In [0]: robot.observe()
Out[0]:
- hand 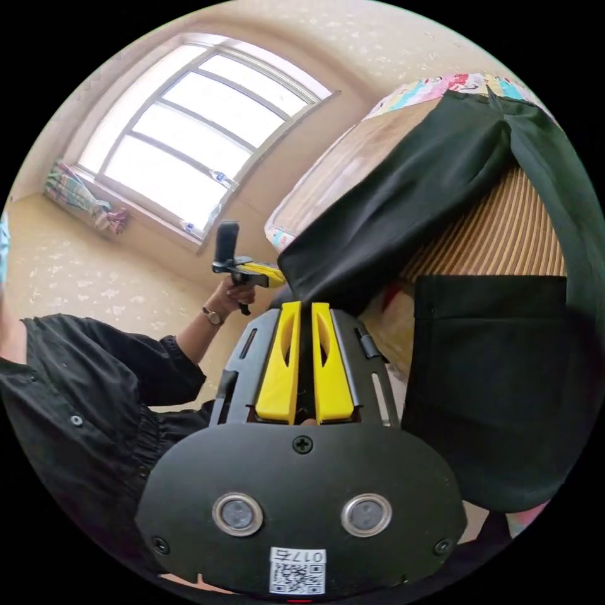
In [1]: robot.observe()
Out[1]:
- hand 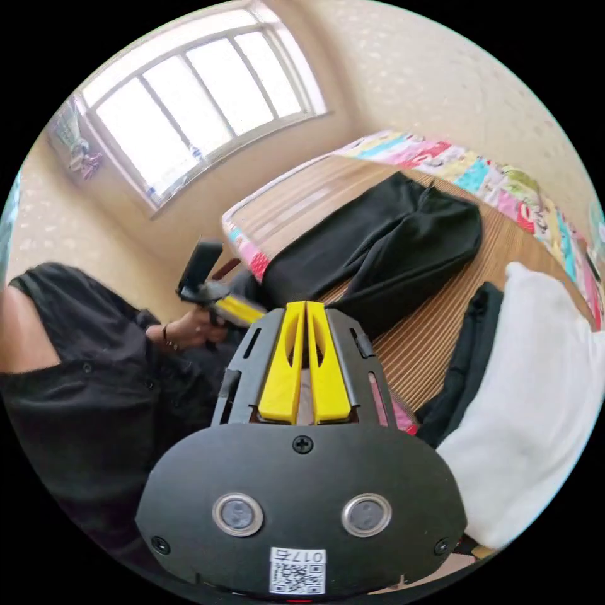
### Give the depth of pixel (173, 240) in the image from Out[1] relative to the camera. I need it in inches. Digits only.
49.3

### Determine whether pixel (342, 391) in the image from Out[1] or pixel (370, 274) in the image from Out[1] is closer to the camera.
pixel (342, 391) in the image from Out[1]

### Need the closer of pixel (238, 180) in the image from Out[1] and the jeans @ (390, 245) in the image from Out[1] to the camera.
jeans @ (390, 245) in the image from Out[1]

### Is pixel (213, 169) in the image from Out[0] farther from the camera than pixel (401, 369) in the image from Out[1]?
yes

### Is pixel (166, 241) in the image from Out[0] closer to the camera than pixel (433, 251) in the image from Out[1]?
no

